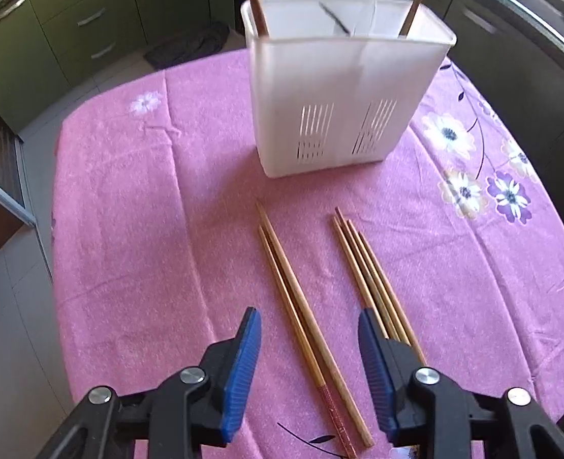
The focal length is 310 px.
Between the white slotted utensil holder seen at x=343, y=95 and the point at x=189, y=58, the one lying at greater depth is the point at x=189, y=58.
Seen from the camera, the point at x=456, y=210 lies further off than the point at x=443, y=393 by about 22.8 centimeters.
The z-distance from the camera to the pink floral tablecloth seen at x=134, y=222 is 28.1 centimeters.
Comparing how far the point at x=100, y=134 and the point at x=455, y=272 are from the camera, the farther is the point at x=100, y=134.
